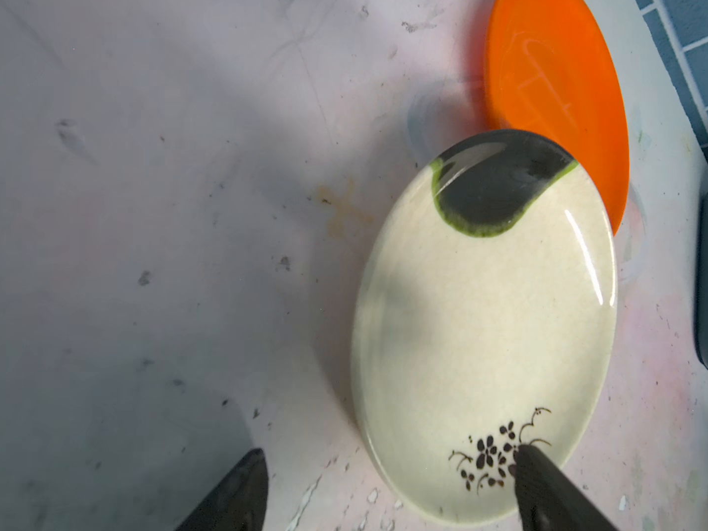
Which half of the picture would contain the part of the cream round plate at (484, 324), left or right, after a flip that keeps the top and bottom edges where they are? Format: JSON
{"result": "left"}
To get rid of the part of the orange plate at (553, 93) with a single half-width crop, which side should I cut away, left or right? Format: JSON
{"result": "right"}
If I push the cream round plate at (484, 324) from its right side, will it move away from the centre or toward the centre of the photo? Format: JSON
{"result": "toward the centre"}
